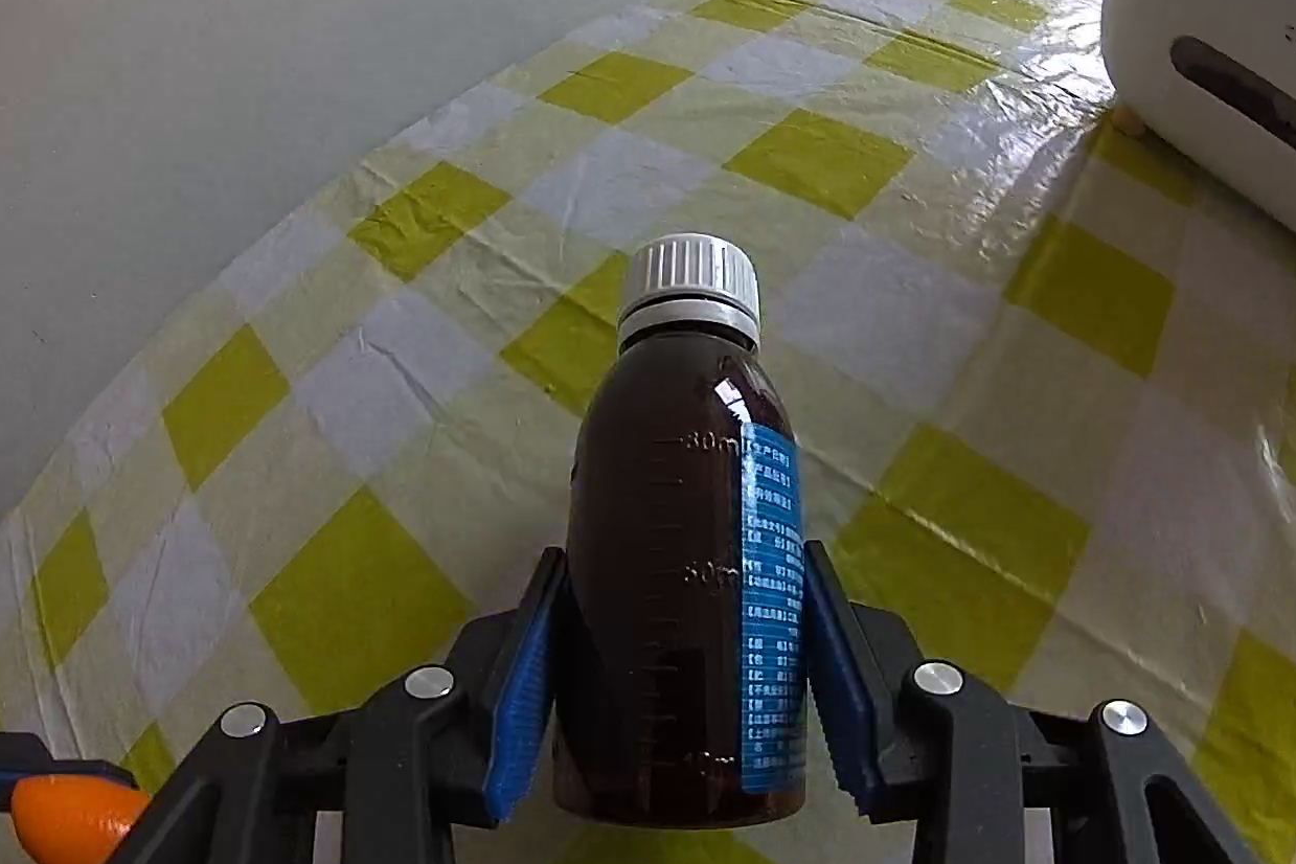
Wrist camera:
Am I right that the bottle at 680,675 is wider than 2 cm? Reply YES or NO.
YES

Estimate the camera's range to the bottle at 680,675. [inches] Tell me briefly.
The distance between the lens and the bottle at 680,675 is 3.5 in.

